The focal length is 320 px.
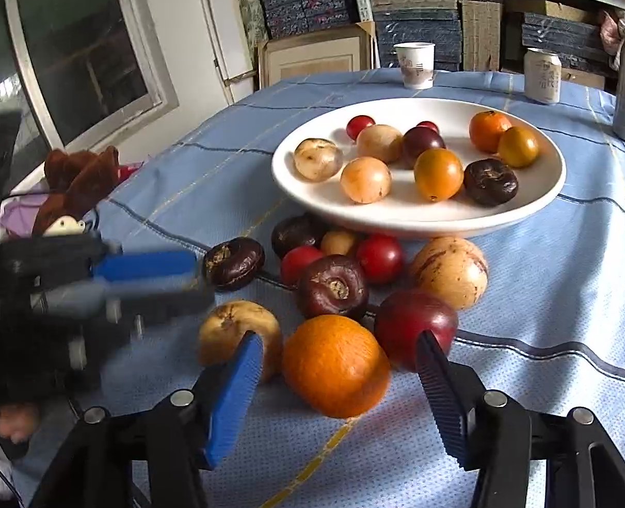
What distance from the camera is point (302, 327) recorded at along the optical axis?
0.129 m

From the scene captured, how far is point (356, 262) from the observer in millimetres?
177

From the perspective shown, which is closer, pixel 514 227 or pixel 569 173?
pixel 514 227

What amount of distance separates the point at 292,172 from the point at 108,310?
19.6 centimetres

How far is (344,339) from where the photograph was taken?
0.389ft

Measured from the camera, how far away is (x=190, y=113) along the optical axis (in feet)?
4.414

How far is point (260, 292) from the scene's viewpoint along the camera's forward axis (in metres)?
0.210

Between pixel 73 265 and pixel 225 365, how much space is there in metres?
0.118

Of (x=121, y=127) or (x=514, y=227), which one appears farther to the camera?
(x=121, y=127)

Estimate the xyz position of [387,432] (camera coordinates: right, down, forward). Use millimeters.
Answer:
(32, 80, 123)

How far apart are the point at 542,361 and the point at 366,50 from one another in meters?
1.420

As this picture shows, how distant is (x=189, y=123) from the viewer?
1.360m

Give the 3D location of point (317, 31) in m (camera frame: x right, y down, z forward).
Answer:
(0.000, -1.086, 1.282)

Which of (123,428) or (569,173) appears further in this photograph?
(569,173)

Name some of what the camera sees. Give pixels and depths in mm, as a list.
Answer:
- blue tablecloth (596, 266): 145 mm
- can (542, 75): 340 mm
- paper cup (414, 64): 460 mm

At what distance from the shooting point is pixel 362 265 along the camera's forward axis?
0.182m

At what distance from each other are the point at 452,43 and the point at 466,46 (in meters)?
0.062

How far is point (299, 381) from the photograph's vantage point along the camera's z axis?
0.384 feet
